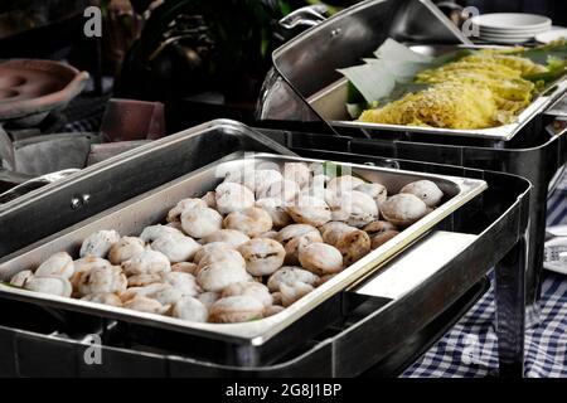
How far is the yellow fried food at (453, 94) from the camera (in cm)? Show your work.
Edges: (359, 115), (537, 90)
Actual size: about 31.9 cm
Size in the image = sqrt((537 - 359)^2 + (115 - 90)^2) = 180 px
Focal length: about 960 px
Distance = focal length * actual size / size in the image = 960 * 31.9 / 180 = 170.1 cm
